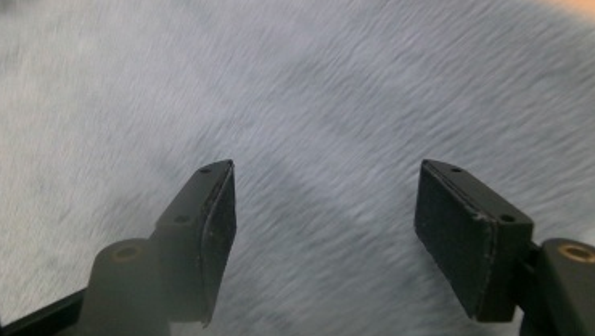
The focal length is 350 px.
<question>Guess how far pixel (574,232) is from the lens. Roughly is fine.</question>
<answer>118 millimeters, roughly.</answer>
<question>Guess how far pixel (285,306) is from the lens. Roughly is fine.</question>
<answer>129 millimeters, roughly.</answer>
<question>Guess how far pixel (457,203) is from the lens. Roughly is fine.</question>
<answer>78 millimeters, roughly.</answer>
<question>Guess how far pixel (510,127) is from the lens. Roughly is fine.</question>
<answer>134 millimeters, roughly.</answer>
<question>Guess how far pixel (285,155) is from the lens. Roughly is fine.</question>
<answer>150 millimeters, roughly.</answer>
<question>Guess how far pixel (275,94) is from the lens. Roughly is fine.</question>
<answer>166 millimeters, roughly.</answer>
